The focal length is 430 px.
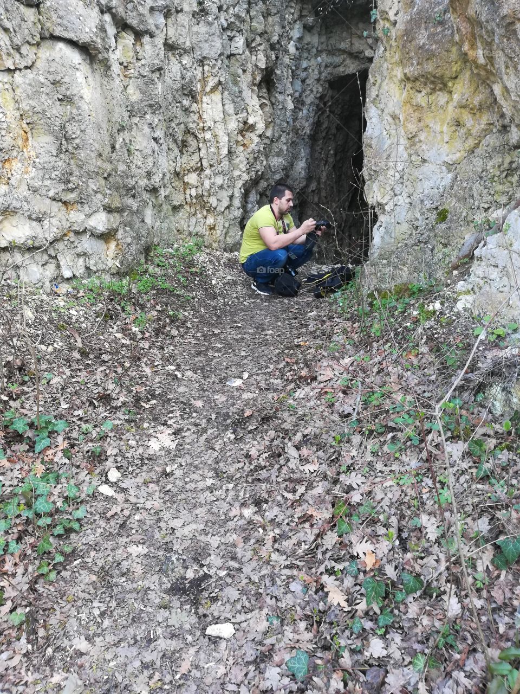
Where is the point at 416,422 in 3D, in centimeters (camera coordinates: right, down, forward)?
(114, 55, 313)

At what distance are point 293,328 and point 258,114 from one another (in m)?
5.66

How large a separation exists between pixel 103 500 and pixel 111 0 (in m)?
6.33

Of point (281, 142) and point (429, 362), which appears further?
point (281, 142)

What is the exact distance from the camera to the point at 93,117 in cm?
551

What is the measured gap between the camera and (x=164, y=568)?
2869mm

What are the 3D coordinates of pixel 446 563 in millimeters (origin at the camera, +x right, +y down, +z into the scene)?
(1037, 1199, 2393)

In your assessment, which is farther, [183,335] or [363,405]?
[183,335]

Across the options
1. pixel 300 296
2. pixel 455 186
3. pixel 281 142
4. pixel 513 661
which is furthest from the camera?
pixel 281 142

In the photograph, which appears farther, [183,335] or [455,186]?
[183,335]

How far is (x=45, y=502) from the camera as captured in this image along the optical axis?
9.95 ft

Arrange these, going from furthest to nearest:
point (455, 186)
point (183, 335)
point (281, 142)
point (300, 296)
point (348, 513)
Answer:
point (281, 142)
point (300, 296)
point (183, 335)
point (455, 186)
point (348, 513)

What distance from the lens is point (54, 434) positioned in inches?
141

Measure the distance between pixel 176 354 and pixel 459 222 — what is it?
3538 millimetres

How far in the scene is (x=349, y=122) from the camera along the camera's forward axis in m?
12.1

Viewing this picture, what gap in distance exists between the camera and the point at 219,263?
8055 millimetres

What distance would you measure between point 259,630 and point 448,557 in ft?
3.78

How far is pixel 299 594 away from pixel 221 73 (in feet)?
28.6

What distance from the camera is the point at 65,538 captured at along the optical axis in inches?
118

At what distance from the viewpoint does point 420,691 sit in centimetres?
200

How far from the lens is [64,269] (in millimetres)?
5406

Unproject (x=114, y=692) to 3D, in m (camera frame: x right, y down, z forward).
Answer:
(-0.77, 1.83, 2.28)

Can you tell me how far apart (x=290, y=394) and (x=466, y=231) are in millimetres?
2548
